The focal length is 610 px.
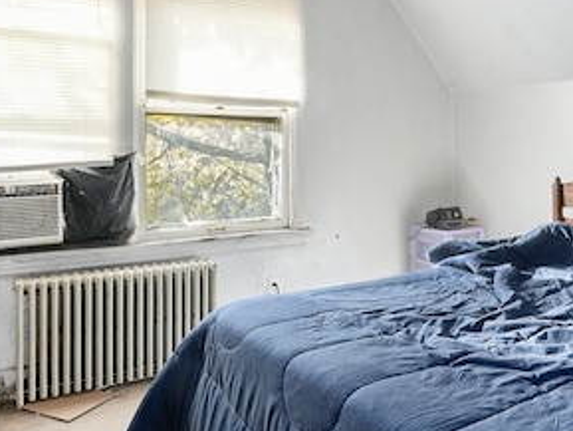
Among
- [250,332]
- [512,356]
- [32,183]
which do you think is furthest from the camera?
[32,183]

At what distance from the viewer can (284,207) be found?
12.6 ft

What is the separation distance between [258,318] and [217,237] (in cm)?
155

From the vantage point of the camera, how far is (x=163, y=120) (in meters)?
3.49

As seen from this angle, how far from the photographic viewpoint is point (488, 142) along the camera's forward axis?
3.98 meters

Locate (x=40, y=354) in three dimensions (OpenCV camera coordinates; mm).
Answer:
(-1149, 641, 3148)

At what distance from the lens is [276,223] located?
3.82 m

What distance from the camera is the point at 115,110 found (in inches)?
130

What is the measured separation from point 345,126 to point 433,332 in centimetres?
221

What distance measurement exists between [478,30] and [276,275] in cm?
198

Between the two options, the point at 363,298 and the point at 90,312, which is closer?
the point at 363,298

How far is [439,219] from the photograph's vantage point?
13.2 feet

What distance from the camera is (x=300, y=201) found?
12.5 feet

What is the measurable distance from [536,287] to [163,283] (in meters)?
1.89

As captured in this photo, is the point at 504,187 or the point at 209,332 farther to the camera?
the point at 504,187

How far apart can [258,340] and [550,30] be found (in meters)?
2.49

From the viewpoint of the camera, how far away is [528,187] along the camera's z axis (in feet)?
12.2

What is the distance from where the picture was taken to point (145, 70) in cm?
332

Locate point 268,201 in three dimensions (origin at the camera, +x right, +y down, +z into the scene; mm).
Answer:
(-99, -97, 3844)

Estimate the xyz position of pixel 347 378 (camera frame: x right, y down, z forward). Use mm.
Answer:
(160, 399, 1564)

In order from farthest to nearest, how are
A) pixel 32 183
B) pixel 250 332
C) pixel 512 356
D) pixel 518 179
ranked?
pixel 518 179
pixel 32 183
pixel 250 332
pixel 512 356

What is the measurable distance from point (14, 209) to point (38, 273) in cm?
35

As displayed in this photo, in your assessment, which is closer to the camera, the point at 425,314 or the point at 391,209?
the point at 425,314
